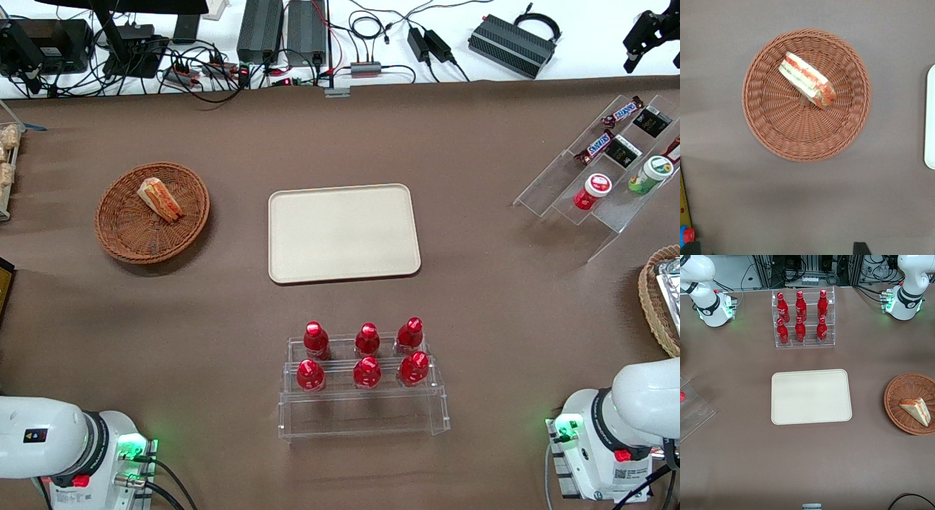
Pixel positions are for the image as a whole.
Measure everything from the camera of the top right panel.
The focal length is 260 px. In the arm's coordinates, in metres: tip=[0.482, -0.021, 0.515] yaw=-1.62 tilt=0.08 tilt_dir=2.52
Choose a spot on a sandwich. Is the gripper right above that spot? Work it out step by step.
Sandwich: pixel (809, 80)
Going straight down, the gripper lands at: (801, 137)
Offset right in the image ≈ 0.020 m
Offset up in the image ≈ 0.130 m
Image right, in the arm's axes = (cos(yaw), sin(yaw)) = (cos(-1.62), sin(-1.62)) = (-0.049, -0.999)
Image up, in the arm's axes = (-sin(yaw), cos(yaw)) = (0.999, -0.049)
Move = offset right × image right + offset up × image up = 0.020 × (-0.049, -0.999) + 0.130 × (0.999, -0.049) = (0.129, -0.026) m
New position = tip + move = (0.482, -0.021) + (0.129, -0.026) = (0.611, -0.047) m
Length of the move = √(0.129² + (-0.026)²) = 0.132 m
Lined up (within 0.02 m)? 0.132 ≥ 0.02, so no
